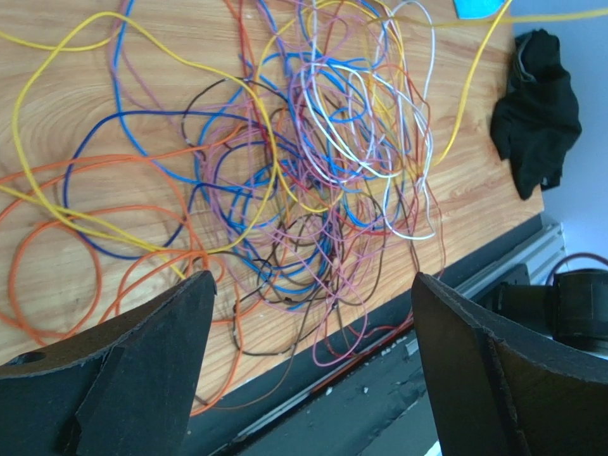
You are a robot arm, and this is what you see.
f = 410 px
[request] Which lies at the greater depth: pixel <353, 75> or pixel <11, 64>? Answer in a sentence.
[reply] Pixel <353, 75> is deeper.
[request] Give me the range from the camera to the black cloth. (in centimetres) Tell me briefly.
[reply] Maybe 56.9 centimeters.
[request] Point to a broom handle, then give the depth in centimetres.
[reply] I don't see any broom handle in this image.
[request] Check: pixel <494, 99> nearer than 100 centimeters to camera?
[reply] yes
